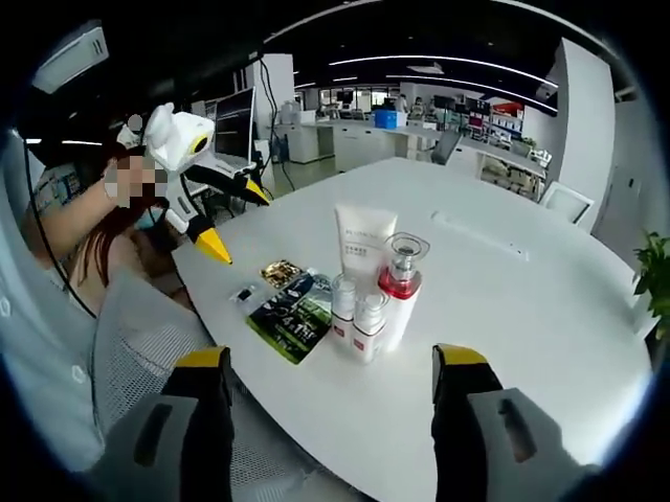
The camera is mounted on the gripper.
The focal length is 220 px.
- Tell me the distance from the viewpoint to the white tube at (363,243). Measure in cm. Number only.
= 21.3
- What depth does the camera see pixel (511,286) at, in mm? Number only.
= 334
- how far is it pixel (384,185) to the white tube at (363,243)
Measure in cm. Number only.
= 59.8
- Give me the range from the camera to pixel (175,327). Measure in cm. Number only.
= 24.6
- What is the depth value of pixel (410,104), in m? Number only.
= 4.643
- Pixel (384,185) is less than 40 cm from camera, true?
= No.
